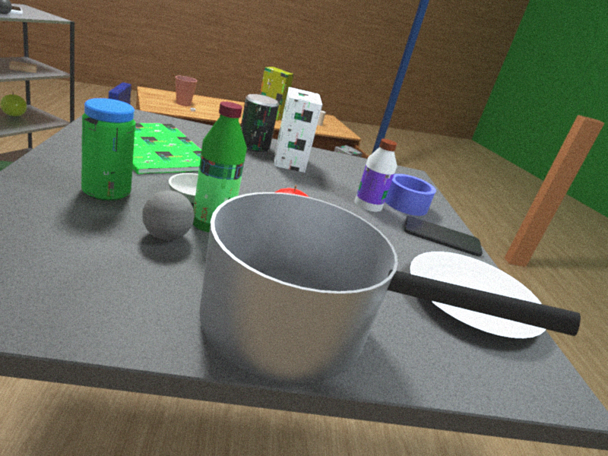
Q: The bottle located at (220,165) from the jar located at (107,149), distance?
[A] 16.2 cm
[B] 57.0 cm
[C] 30.4 cm
[D] 8.6 cm
A: A
Q: please estimate depth for the bottle located at (220,165)
[A] 61.9 cm
[B] 174.8 cm
[C] 104.0 cm
A: A
Q: How far does the camera sit from the phone located at (443,235)?
[A] 83.4 cm
[B] 44.7 cm
A: A
Q: What's the difference between how far the point at (197,144) is and how far the jar located at (107,149) is from the camera?
[A] 34.0 cm
[B] 17.1 cm
[C] 8.6 cm
[D] 4.4 cm
A: A
